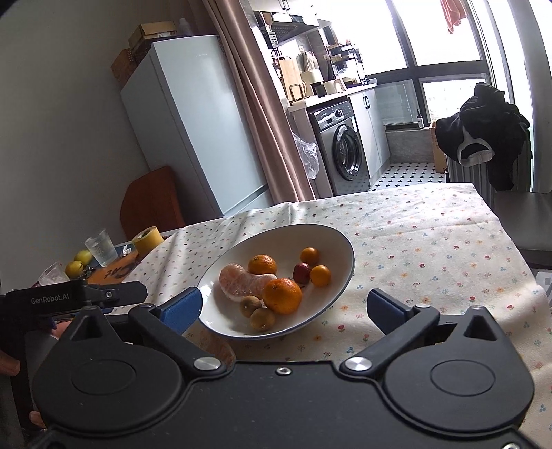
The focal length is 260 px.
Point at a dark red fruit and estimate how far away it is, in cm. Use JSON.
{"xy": [301, 272], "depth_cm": 31.3}
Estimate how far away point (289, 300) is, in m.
0.27
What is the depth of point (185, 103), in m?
0.96
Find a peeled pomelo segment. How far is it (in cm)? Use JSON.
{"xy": [242, 282], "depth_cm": 32.6}
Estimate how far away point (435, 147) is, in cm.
199.7
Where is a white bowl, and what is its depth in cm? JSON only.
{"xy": [340, 242], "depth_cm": 32.3}
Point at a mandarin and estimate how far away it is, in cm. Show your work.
Pixel: (263, 264)
Opposite edges: (248, 264), (276, 264)
Size in the image = 276 - 248 = 28 px
True size ≈ 3.7 cm
Distance from the camera = focal length · true size / size in the image = 260 · 3.7 / 28 = 34.4 cm
